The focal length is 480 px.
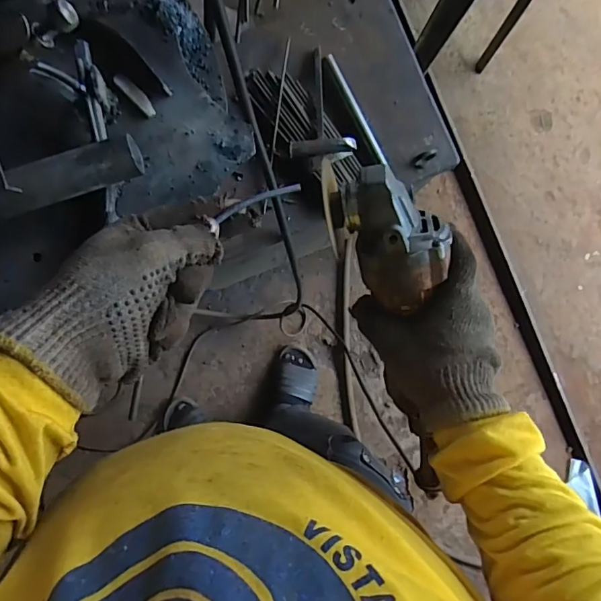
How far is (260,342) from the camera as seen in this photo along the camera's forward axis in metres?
1.235

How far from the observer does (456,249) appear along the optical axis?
0.381m

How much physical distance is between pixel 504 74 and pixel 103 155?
1.313 m

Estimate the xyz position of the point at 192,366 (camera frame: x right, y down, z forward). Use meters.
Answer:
(-0.277, 0.170, 1.225)

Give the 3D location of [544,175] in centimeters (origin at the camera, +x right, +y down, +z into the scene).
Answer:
(67.5, -34.5, 132.1)

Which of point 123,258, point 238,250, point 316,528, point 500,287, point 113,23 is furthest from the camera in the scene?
point 500,287

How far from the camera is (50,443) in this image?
0.863 feet

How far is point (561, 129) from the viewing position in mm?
1355

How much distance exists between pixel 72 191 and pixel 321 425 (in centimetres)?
33.1

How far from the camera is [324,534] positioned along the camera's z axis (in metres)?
0.236

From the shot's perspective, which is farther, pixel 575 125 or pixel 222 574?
pixel 575 125

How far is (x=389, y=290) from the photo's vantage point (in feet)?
1.248

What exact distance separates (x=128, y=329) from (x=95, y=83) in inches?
8.83

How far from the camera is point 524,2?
1073 mm

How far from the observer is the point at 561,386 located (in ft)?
4.172

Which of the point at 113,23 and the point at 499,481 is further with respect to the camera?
the point at 113,23

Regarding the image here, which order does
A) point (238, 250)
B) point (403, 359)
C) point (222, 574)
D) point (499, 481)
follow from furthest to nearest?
point (238, 250)
point (403, 359)
point (499, 481)
point (222, 574)

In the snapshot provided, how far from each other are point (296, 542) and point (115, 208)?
29.8 cm

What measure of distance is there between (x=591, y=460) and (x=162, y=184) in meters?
1.338

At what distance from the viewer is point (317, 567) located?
21.9 cm

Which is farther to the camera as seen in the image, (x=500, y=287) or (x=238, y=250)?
(x=500, y=287)

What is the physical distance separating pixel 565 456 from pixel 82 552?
1.344 m

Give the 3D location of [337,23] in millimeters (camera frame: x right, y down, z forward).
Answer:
(58, -430, 742)
